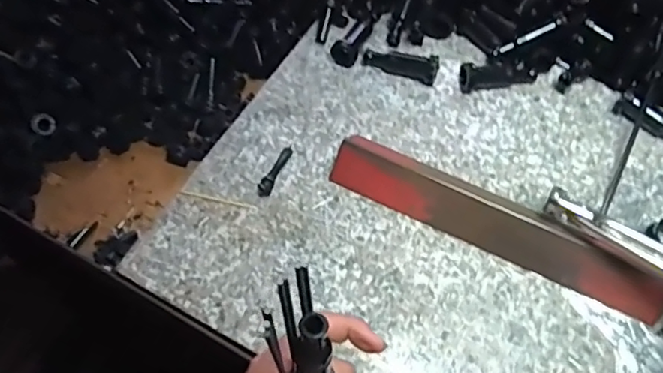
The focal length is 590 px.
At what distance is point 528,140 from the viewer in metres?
0.500

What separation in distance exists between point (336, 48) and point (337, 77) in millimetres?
26

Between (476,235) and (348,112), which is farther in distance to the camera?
(348,112)

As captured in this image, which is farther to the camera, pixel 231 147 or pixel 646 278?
pixel 231 147

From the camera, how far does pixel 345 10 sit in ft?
1.873

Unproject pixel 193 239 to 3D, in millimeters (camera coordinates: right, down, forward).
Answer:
(-106, 40, 457)

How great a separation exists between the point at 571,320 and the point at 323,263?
0.605 feet

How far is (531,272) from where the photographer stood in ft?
1.444

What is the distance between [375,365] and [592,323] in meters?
0.160

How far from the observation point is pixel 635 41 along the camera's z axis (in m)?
0.514

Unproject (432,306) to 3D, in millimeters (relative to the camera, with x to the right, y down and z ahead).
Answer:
(73, 87, 426)

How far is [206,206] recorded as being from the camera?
1.545 ft

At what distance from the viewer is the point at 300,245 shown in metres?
0.453

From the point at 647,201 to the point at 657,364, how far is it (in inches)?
5.24

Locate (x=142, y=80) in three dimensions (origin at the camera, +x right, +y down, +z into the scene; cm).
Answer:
(-17.1, -9.6, 54.4)

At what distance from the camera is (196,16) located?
56.9 centimetres

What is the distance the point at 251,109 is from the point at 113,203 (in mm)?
141

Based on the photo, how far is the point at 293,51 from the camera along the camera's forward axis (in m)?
0.552

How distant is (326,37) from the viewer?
0.558m

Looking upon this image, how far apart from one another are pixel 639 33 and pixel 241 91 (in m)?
0.358

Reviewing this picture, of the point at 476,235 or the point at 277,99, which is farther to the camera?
the point at 277,99
